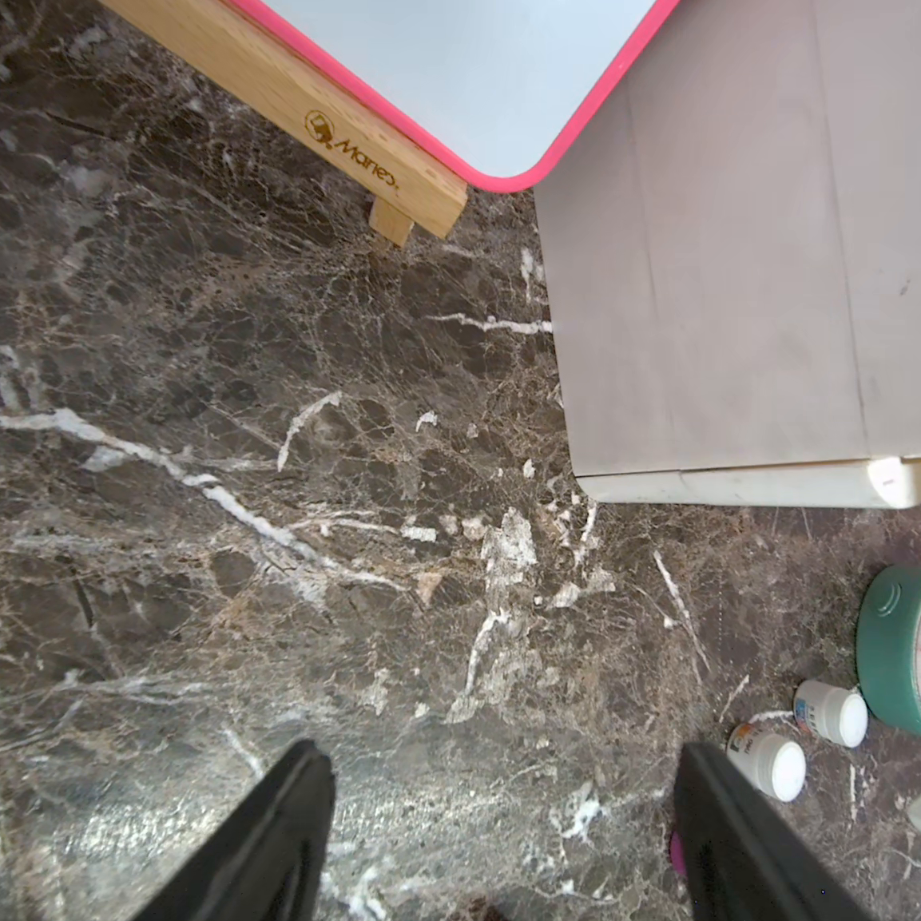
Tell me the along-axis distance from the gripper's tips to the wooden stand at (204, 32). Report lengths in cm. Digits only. 14.8
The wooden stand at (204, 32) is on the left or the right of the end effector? left
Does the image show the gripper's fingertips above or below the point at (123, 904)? above
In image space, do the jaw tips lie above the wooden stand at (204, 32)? no
